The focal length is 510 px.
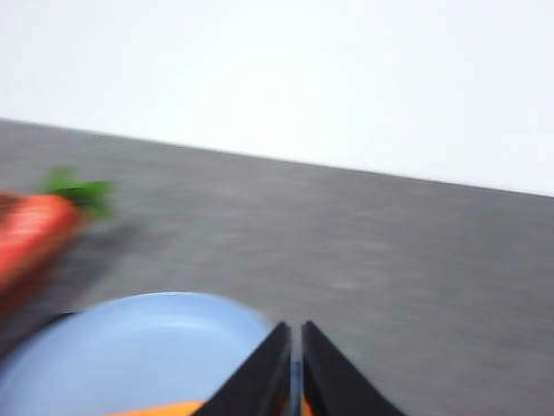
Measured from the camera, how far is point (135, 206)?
0.64 meters

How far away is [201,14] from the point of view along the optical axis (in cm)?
70.6

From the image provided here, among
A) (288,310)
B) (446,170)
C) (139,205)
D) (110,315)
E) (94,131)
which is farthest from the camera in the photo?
(94,131)

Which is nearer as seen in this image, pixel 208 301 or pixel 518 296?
pixel 208 301

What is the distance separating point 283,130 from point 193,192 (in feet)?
0.56

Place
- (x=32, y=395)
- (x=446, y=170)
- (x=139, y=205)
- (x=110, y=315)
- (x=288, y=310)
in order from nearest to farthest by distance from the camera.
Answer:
(x=32, y=395) < (x=110, y=315) < (x=288, y=310) < (x=139, y=205) < (x=446, y=170)

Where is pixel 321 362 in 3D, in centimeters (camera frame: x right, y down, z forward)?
(0.8, 2.9, 9.6)

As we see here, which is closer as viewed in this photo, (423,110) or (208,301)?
(208,301)

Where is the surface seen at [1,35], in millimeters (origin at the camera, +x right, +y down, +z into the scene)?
(-433, -271, 822)

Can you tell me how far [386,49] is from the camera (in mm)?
648

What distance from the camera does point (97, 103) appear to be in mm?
835

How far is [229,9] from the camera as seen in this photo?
0.69 meters

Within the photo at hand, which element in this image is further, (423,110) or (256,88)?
(256,88)

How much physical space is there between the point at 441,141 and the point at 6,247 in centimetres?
52.9

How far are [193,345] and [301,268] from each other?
0.15m

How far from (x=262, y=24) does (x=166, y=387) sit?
1.612ft

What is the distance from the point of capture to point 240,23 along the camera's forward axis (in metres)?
0.69

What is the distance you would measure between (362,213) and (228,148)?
0.877 feet

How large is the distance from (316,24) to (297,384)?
2.012 ft

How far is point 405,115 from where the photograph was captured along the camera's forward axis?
2.243 feet

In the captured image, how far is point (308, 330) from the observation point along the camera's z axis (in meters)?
0.11

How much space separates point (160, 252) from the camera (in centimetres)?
54.7

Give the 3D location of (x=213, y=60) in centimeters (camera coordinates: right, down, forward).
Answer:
(-9.0, -21.1, 73.5)
